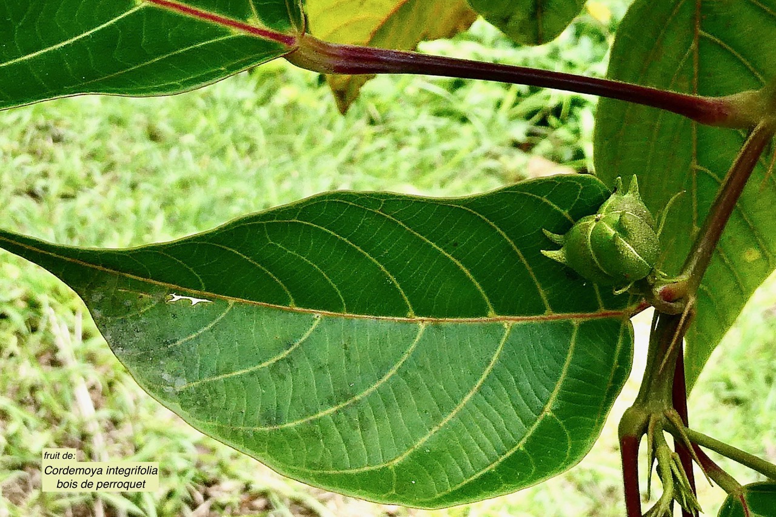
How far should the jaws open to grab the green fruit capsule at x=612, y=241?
1.3 centimeters
